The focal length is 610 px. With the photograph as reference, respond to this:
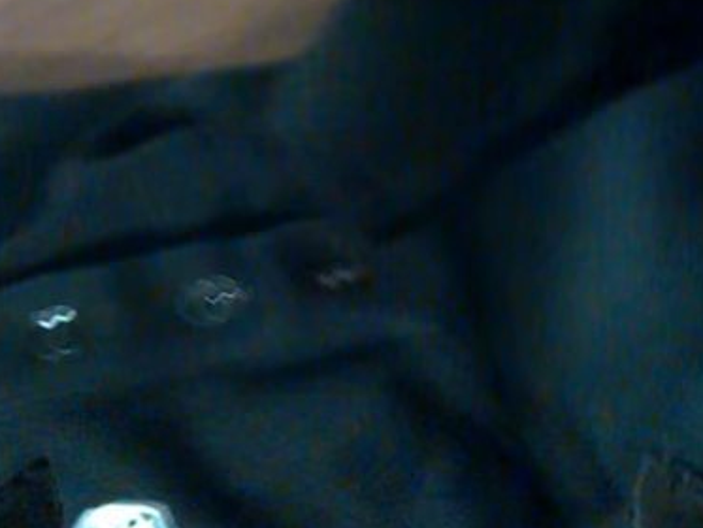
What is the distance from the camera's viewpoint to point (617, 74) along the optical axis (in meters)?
0.175

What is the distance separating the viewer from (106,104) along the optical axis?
18.9cm

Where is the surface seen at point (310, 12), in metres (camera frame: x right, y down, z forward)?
(-0.013, -0.080, 0.196)

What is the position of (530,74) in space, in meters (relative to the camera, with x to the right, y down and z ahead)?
(0.052, -0.054, 0.176)

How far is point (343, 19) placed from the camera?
189 millimetres

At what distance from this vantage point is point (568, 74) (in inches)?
6.93

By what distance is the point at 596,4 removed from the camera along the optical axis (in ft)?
0.585

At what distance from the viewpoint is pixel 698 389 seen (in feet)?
0.538

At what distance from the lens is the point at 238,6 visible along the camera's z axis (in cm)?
19.8

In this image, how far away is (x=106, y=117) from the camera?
18.7 cm

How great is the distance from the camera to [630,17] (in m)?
0.179

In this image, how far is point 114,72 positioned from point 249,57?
0.045 meters

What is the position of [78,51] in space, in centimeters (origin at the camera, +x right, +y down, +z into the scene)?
(-9.0, -7.0, 20.1)
